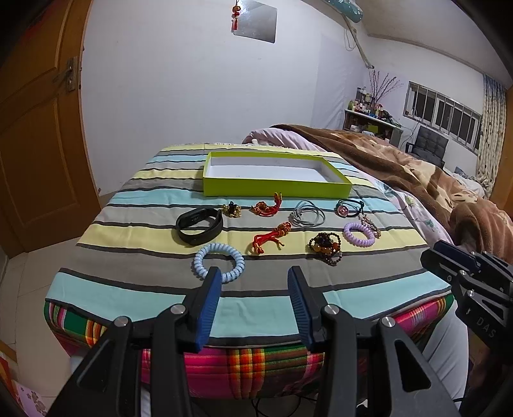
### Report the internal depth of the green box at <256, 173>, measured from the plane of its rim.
1.2 in

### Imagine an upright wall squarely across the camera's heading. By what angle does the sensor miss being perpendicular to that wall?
57 deg

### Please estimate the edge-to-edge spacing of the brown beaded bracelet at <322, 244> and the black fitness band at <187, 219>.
4.4 in

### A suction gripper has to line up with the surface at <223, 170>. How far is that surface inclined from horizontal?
1 deg

